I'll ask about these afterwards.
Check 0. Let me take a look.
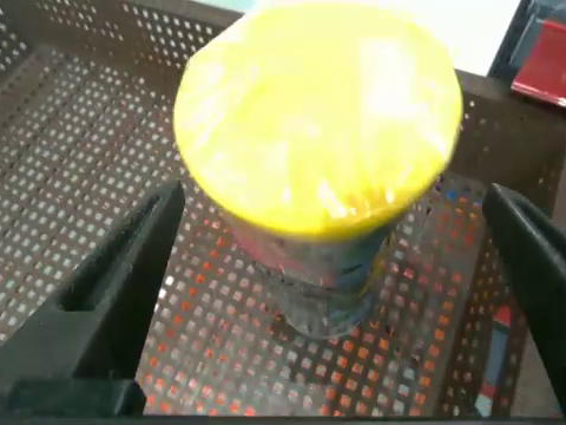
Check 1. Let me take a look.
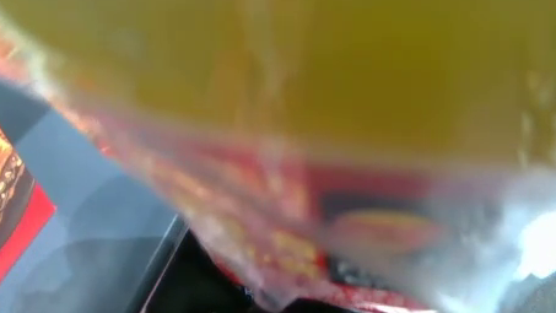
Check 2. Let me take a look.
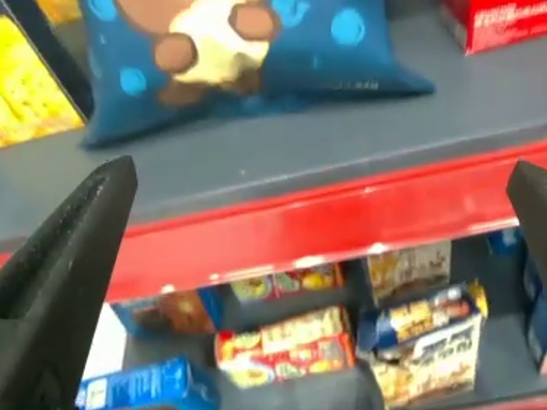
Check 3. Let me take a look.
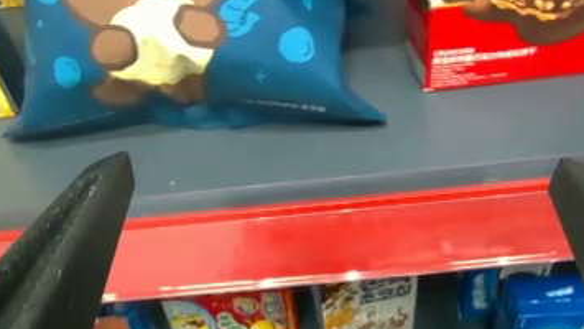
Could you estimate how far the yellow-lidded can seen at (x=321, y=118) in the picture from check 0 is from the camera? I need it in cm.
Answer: 10.4
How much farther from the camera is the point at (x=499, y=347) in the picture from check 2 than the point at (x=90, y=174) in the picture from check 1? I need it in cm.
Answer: 26.2
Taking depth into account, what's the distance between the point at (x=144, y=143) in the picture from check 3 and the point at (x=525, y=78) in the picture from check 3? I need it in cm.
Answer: 20.9
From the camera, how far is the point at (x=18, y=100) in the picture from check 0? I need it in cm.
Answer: 38.8
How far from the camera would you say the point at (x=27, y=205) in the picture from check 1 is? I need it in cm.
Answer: 23.8
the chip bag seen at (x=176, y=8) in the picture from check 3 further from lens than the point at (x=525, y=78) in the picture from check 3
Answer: no
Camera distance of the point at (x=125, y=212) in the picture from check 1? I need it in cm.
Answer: 26.4
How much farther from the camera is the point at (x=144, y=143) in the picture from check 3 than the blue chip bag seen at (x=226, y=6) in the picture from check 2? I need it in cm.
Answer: 7.1
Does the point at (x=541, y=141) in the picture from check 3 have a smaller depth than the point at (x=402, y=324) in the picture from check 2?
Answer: yes
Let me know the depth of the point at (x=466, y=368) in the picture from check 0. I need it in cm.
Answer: 23.6
